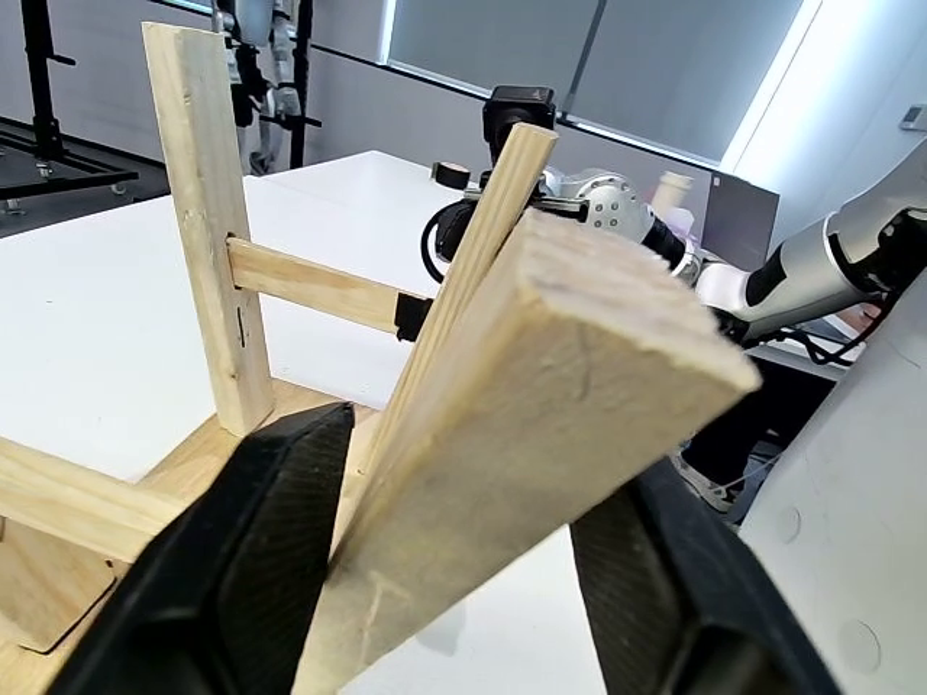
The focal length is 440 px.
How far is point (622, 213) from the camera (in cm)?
34.6
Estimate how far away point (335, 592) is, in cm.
8.8
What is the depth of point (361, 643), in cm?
9.8
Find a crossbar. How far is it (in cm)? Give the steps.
Pixel: (313, 284)
Edges: (229, 260), (395, 311)
Size in the image = √((395 − 229)² + (311 − 260)²) = 174 px
True size ≈ 9.8 cm
Depth = focal length × true size ÷ size in the image = 440 × 9.8 ÷ 174 = 24.8 cm
